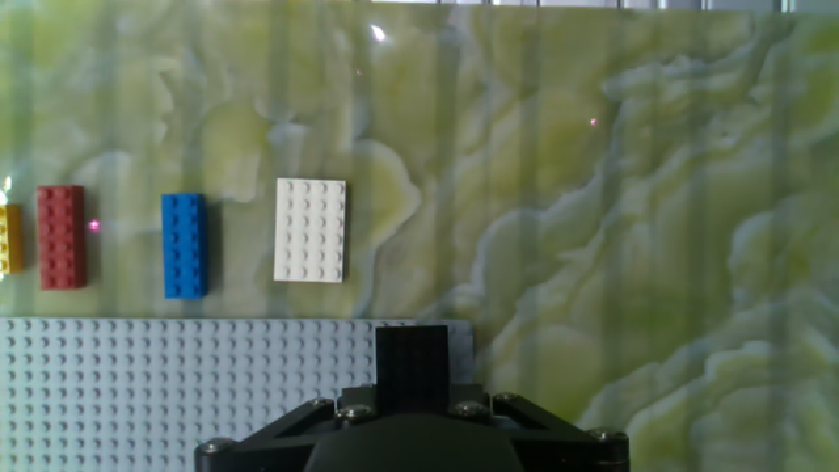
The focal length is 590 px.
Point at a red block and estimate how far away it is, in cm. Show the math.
Position in the image: (62, 264)
Endpoints: (59, 187), (63, 289)
Size in the image = sqrt((63 - 59)**2 + (289 - 187)**2) = 102 px
Real size ~ 4.6 cm
Depth = focal length * real size / size in the image = 590 * 4.6 / 102 = 26.6 cm
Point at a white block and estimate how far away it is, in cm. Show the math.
Position in the image: (310, 198)
Endpoints: (308, 280), (312, 179)
Size in the image = sqrt((312 - 308)**2 + (280 - 179)**2) = 101 px
Real size ~ 4.7 cm
Depth = focal length * real size / size in the image = 590 * 4.7 / 101 = 27.5 cm
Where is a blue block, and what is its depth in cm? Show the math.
Position in the image: (181, 205)
Endpoints: (182, 193), (186, 298)
Size in the image = sqrt((186 - 182)**2 + (298 - 193)**2) = 105 px
Real size ~ 4.7 cm
Depth = focal length * real size / size in the image = 590 * 4.7 / 105 = 26.4 cm
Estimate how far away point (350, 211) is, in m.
0.28
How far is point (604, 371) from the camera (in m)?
0.28
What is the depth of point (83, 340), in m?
0.28
